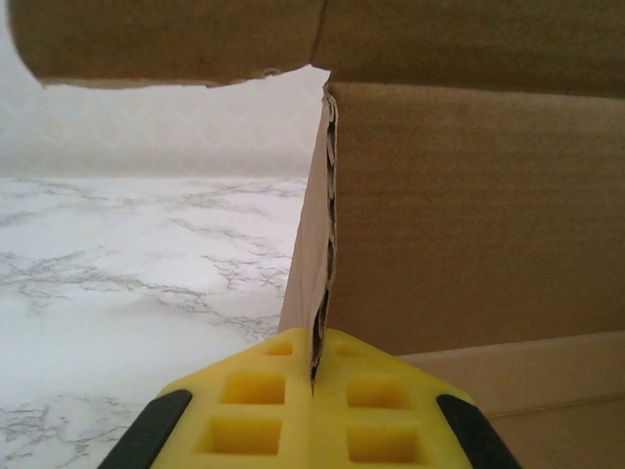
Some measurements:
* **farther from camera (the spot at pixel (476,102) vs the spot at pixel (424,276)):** the spot at pixel (424,276)
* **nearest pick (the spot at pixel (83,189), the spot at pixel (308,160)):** the spot at pixel (83,189)
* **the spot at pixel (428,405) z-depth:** 61 mm
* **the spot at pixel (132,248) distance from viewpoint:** 348 mm
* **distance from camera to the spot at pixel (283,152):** 535 mm
